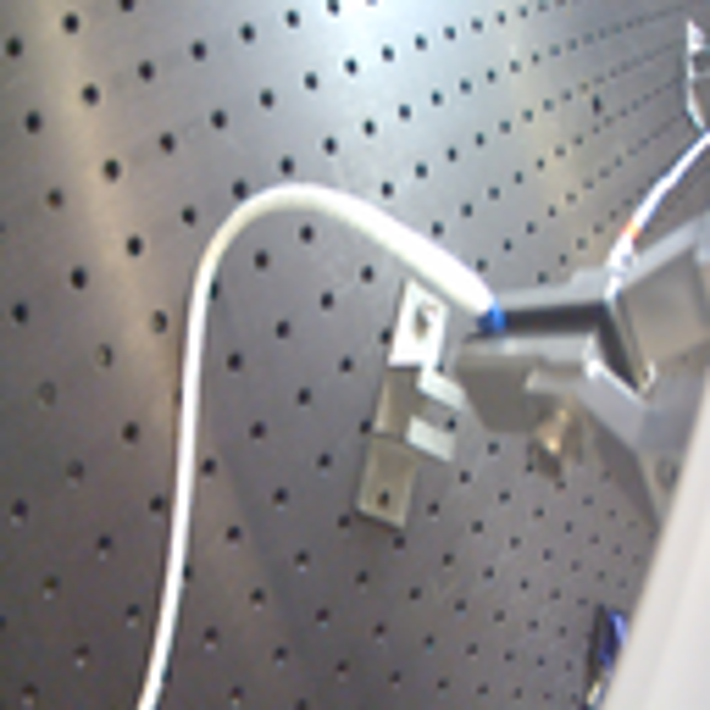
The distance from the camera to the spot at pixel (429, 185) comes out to 296mm.
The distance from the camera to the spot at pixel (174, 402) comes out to 222mm.
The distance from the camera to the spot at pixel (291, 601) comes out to 250mm.
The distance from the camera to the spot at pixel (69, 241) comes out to 198mm.
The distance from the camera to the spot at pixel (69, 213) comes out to 198mm.
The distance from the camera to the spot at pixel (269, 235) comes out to 245mm.
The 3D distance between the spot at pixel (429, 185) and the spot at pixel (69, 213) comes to 177mm.
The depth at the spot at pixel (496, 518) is 324mm.
